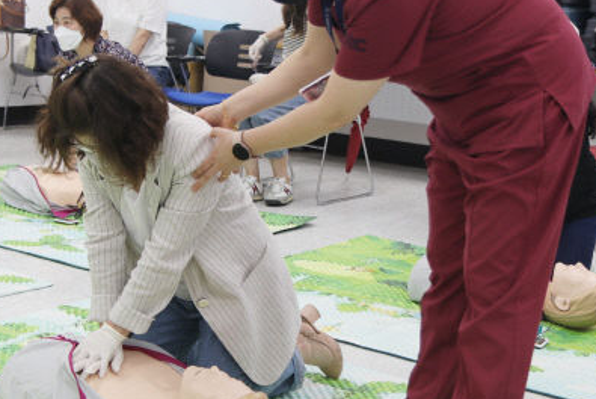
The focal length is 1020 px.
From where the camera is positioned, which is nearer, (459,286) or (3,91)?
(459,286)

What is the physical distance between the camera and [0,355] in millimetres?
2686

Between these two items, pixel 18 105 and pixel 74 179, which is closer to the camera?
pixel 74 179

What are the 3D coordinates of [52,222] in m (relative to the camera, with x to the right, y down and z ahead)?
(-1.07, 0.10, 4.38)

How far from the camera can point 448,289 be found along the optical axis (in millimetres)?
2061

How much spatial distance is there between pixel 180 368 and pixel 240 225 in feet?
1.13

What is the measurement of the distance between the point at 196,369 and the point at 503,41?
921 mm

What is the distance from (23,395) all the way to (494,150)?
114cm

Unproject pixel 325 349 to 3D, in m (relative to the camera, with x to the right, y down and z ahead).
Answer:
(0.07, 0.39, 2.63)

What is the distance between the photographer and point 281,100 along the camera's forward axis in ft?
7.02

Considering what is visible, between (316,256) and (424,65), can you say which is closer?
(424,65)

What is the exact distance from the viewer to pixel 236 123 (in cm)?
215

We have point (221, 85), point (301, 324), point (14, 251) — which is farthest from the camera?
point (221, 85)

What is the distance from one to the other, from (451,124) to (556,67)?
0.67 ft

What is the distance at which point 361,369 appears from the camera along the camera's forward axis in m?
2.83

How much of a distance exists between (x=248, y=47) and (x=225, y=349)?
3.98 m

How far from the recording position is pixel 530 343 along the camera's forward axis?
74.2 inches

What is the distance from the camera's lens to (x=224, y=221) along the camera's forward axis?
2.27 meters

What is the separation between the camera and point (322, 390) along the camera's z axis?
2.62m

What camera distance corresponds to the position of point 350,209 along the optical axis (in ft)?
17.1

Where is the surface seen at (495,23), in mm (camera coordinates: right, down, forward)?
(337, -301, 1800)

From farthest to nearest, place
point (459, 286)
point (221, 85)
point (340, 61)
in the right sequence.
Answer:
point (221, 85) > point (459, 286) > point (340, 61)

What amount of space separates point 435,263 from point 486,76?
1.39 ft
